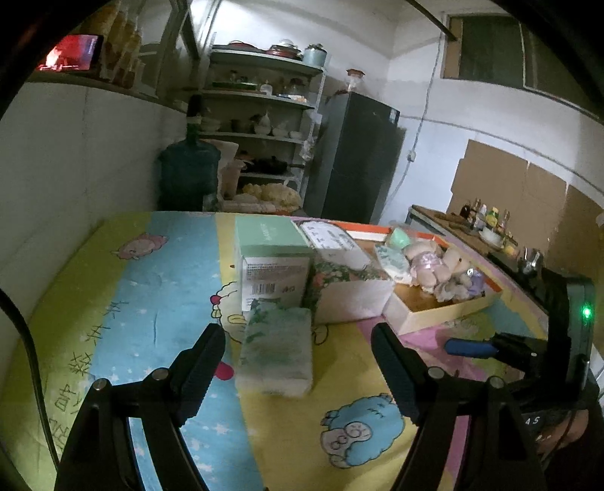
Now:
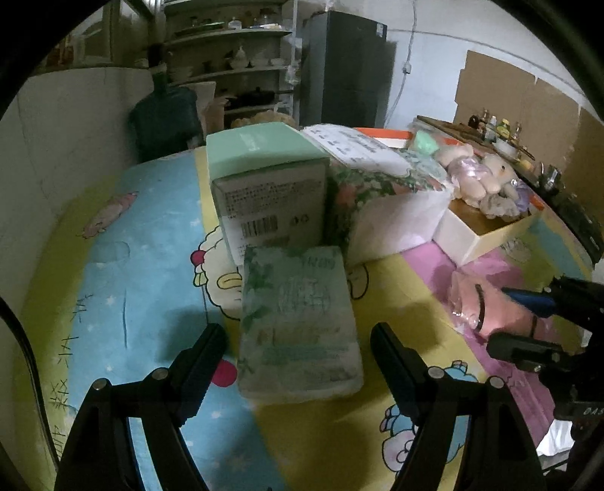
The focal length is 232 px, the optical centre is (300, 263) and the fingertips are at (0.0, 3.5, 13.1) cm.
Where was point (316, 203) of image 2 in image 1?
[301, 280]
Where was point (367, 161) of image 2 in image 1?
[338, 257]
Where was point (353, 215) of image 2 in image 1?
[321, 291]
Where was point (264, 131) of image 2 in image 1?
[275, 224]
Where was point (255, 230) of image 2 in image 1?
[260, 290]
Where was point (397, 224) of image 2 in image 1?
[351, 301]
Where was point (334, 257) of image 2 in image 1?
[306, 315]
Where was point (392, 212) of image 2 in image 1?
[347, 292]
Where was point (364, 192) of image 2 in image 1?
[330, 278]
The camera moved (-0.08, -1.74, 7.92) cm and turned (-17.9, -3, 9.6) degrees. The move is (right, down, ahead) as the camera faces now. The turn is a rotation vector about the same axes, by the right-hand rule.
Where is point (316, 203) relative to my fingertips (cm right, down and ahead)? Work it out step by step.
Match in image 1: (301, 280)
Lens distortion: small
With the camera's turn undone = (301, 280) rotated by (17.9, 3, -9.6) degrees = (310, 205)
Shift in x = 310 - 316 = -6 px, too small to triangulate
Estimated depth ~ 13.5 cm
Right of the camera = (x - centre x) * depth / focal length = (316 - 300) * 13.5 / 232 = 0.9 cm
Down from the camera = (y - centre y) * depth / focal length = (203 - 263) * 13.5 / 232 = -3.5 cm
Offset = (right, down, depth) - fingertips = (0.9, -3.5, 13.5) - (0.0, 3.5, 13.1) = (0.9, -7.0, 0.4) cm
If I closed now, would that point be between the fingertips? no
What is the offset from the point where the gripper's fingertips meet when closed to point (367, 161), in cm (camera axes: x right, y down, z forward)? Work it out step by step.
Match in image 1: (338, 257)
Lens distortion: too large to triangulate
Estimated depth ~ 13.5 cm
Right of the camera ~ 4.4 cm
Down from the camera ~ -6.6 cm
Offset = (right, down, depth) - fingertips = (4.4, -6.6, 13.5) - (0.0, 3.5, 13.1) = (4.4, -10.1, 0.4) cm
If I closed now, would that point be between the fingertips? no
